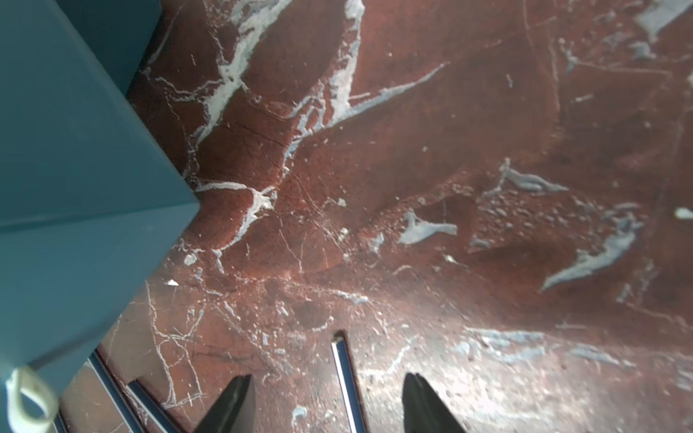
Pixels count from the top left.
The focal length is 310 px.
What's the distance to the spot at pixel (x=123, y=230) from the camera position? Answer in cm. 8.9 centimetres
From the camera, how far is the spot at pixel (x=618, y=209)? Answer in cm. 11.8 centimetres
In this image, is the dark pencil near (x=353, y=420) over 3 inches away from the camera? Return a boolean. true
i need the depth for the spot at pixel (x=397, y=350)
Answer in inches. 6.1 inches
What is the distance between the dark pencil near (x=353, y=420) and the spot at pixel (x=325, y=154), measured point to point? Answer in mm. 130 millimetres
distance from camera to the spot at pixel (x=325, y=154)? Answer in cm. 16.2 centimetres
